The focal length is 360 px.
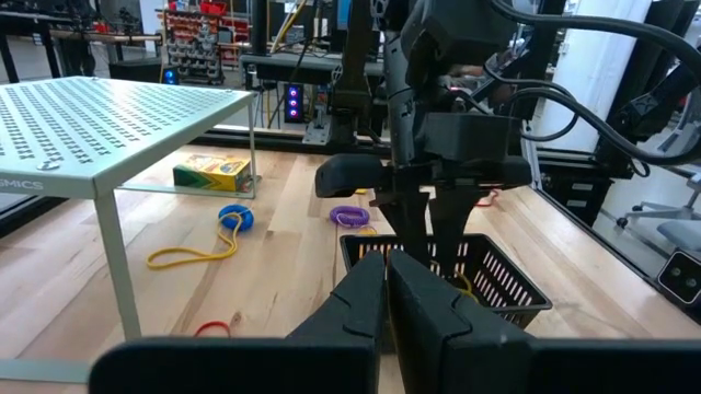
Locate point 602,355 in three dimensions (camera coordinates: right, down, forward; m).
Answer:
(0.025, 0.015, 0.035)

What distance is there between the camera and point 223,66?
13.562 ft

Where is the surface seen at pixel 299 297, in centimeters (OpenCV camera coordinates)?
(-5.2, 9.3, 34.1)

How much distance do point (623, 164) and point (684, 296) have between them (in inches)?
20.76

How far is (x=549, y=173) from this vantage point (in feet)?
2.56

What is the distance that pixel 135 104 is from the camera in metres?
0.34

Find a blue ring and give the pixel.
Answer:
(232,221)

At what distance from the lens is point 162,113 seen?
323 mm

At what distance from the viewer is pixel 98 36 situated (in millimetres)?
3877

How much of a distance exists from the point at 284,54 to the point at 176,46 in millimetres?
3458

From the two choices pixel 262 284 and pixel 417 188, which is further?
pixel 262 284

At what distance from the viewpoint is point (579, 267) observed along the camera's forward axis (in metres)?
0.43

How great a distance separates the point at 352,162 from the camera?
265mm

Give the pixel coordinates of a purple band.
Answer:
[351,216]

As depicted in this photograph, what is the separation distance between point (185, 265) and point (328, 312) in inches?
13.87

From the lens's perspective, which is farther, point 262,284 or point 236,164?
point 236,164

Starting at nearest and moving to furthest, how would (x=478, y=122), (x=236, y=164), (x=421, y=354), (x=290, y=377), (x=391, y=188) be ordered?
(x=290, y=377) → (x=421, y=354) → (x=478, y=122) → (x=391, y=188) → (x=236, y=164)

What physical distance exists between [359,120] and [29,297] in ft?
1.96

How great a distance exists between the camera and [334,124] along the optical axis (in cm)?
74.1
